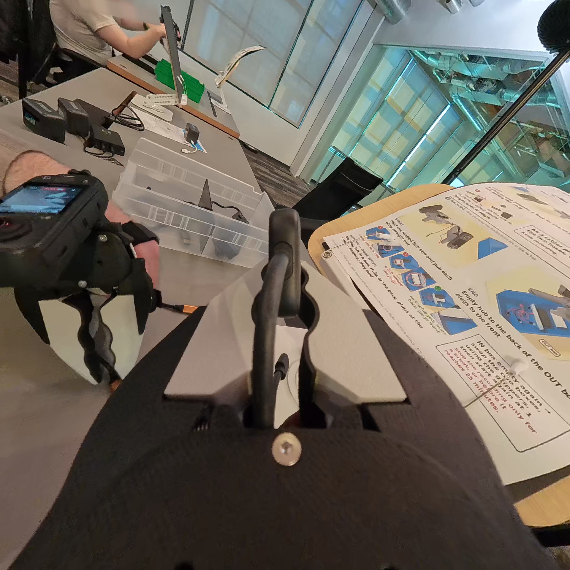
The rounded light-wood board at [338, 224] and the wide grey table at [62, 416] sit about 37.1cm from each other.
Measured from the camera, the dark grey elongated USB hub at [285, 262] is 8.9cm away.
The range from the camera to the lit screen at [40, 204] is 14.1cm.
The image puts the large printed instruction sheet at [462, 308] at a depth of 24.1cm.
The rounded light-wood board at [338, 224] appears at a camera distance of 35.5cm.
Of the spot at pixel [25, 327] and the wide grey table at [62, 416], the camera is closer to the wide grey table at [62, 416].
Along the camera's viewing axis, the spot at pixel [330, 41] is 410.8cm out.
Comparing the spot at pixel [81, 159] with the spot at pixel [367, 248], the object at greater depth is the spot at pixel [81, 159].
